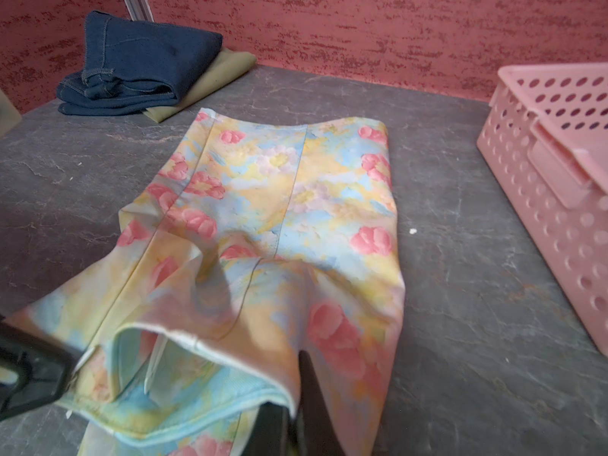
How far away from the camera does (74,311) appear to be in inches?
4.18

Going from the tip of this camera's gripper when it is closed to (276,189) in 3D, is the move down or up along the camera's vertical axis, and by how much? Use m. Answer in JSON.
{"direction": "up", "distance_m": 0.087}

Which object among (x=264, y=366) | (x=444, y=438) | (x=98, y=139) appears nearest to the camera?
(x=264, y=366)

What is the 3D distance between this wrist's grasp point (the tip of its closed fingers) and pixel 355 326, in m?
0.078

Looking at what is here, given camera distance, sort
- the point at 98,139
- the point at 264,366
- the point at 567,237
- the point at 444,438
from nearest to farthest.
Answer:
1. the point at 264,366
2. the point at 444,438
3. the point at 567,237
4. the point at 98,139

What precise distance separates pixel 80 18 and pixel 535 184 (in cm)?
81.2

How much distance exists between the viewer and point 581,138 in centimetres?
31.9

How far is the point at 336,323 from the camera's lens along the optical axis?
0.526 feet

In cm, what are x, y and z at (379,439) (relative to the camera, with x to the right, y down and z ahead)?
(4.5, 12.0, 16.2)

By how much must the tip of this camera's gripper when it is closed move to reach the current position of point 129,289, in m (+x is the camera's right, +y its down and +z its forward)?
(-0.078, -0.022, 0.021)

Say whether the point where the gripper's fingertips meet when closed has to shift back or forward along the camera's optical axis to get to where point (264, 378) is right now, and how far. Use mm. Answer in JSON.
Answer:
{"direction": "back", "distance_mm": 22}

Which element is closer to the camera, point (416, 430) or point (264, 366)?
point (264, 366)

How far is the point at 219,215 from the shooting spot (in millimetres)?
247

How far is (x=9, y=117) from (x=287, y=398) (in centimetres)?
15.9

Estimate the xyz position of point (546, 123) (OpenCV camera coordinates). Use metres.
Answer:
(0.189, -0.077, 0.212)

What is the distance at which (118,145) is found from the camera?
13.95 inches

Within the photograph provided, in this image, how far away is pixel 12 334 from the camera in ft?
0.293

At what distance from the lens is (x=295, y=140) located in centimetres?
32.1

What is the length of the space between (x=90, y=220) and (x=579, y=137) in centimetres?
56.8

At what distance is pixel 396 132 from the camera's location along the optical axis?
0.357 meters

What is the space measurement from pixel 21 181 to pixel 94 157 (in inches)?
3.56

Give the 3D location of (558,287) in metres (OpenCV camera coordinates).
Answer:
(0.203, 0.044, 0.220)

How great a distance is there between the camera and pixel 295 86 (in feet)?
1.486

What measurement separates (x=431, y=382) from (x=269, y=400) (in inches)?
6.06

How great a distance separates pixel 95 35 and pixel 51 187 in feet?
0.910

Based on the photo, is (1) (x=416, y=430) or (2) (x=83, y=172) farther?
(2) (x=83, y=172)

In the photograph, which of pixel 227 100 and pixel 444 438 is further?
pixel 227 100
